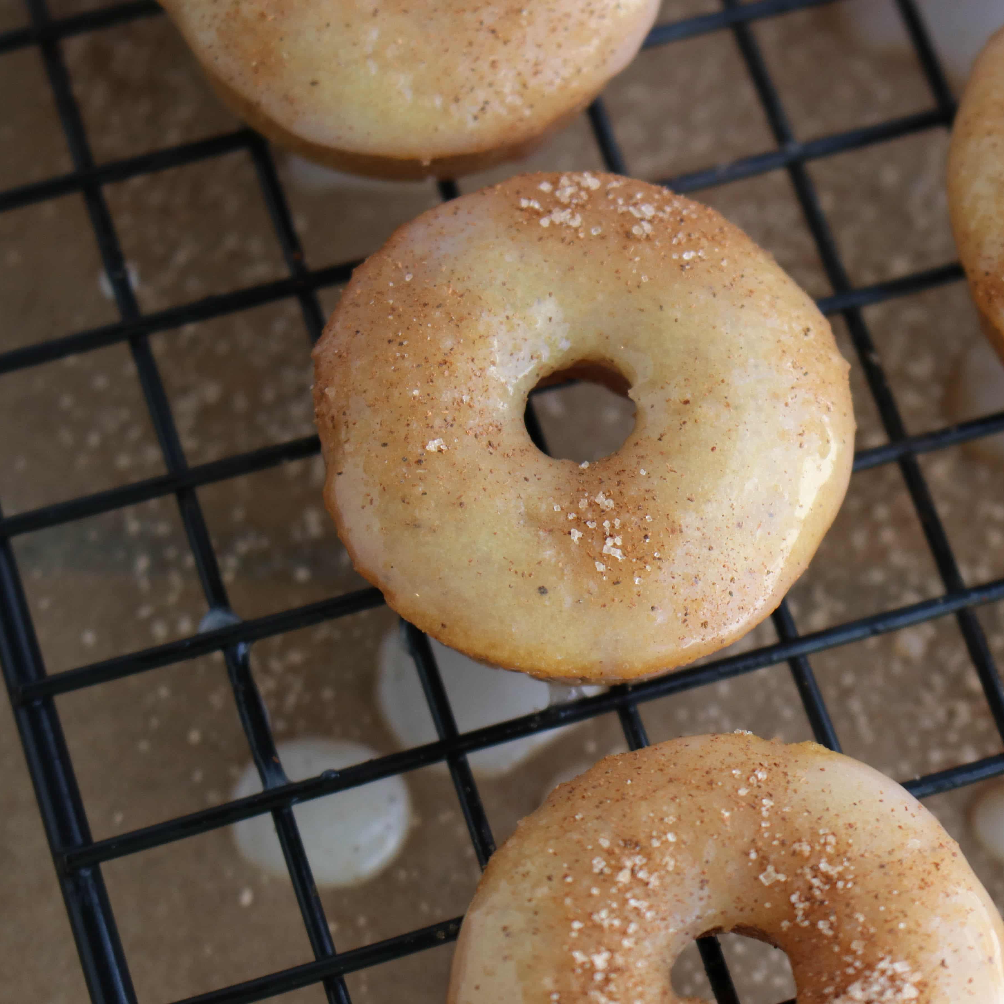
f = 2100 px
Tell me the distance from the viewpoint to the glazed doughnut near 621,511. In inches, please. About 11.2 inches.
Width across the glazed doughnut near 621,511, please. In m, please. 0.075 metres wide.
